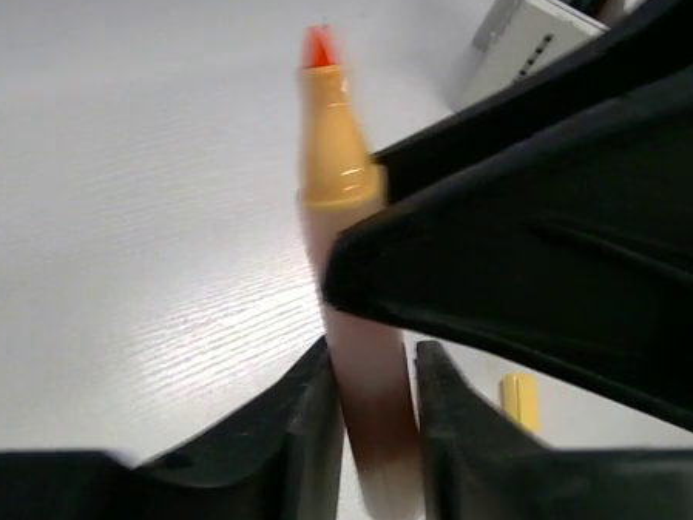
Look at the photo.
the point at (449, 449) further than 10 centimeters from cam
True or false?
False
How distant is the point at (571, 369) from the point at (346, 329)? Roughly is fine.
4 centimeters
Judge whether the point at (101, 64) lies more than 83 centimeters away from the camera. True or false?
False
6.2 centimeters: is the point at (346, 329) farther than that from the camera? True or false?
True
